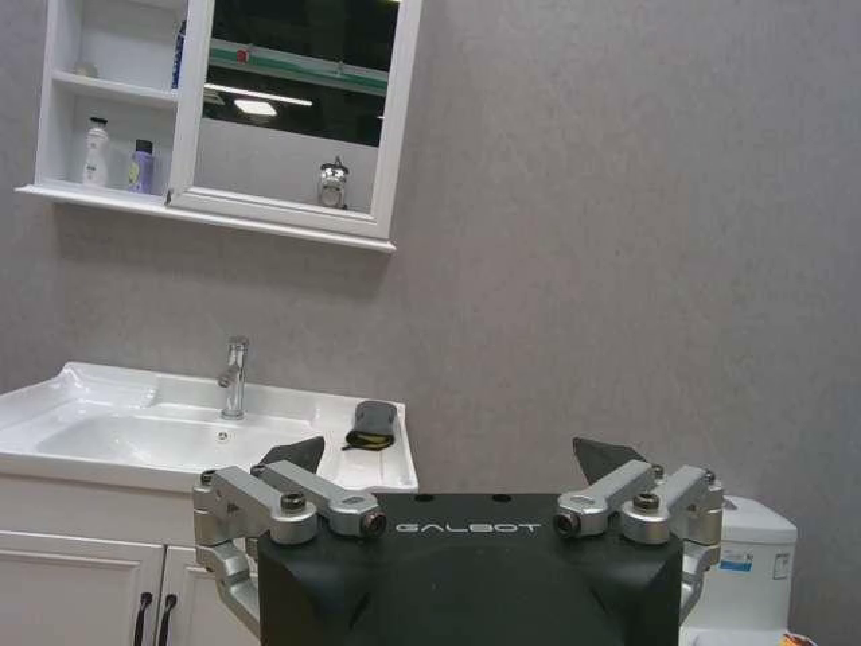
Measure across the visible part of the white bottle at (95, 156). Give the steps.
Real size ≈ 14.0 cm
Opposite edges: (94, 184), (98, 117)
Size in pixels = √((98 - 94)² + (184 - 117)²) = 67 px
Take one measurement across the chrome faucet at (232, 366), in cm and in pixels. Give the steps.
Real size ≈ 18.8 cm
Opposite edges: (229, 419), (234, 337)
Size in pixels = √((234 - 229)² + (419 - 337)²) = 82 px
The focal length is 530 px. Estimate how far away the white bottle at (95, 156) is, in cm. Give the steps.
Depth = focal length × real size / size in pixels = 530 × 14.0 / 67 = 110.7 cm
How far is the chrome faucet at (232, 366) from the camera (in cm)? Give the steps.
Depth = focal length × real size / size in pixels = 530 × 18.8 / 82 = 121.5 cm
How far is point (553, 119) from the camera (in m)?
1.18
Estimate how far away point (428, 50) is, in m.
1.14
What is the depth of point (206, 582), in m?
0.78
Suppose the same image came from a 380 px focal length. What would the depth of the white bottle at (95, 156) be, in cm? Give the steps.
Depth = focal length × real size / size in pixels = 380 × 14.0 / 67 = 79.4 cm
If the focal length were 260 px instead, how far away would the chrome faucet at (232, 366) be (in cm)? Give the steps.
Depth = focal length × real size / size in pixels = 260 × 18.8 / 82 = 59.6 cm
